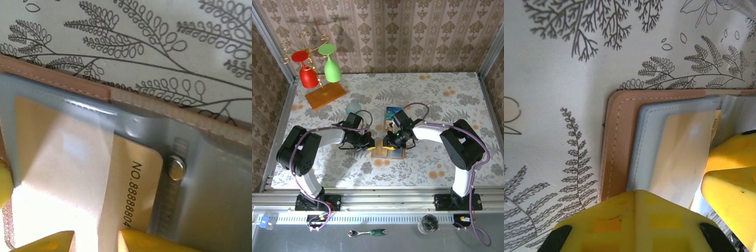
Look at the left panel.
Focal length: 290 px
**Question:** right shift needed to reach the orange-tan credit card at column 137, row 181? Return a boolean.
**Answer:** true

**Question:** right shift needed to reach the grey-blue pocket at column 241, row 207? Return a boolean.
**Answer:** true

